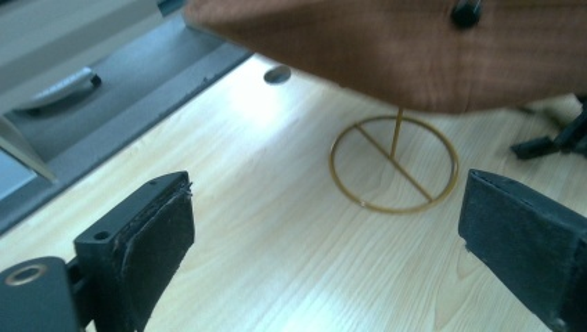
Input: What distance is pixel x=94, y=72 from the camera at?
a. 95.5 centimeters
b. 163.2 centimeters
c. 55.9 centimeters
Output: b
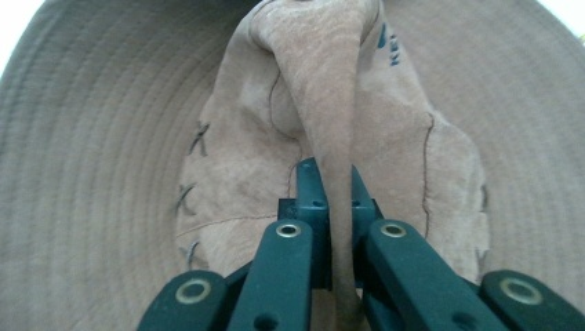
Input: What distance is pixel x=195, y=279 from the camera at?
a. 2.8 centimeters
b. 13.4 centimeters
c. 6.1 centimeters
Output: c
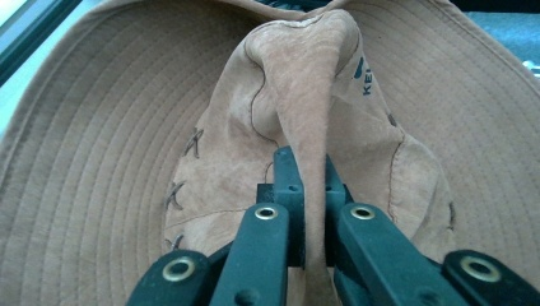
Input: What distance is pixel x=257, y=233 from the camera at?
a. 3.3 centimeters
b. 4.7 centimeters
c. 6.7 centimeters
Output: c
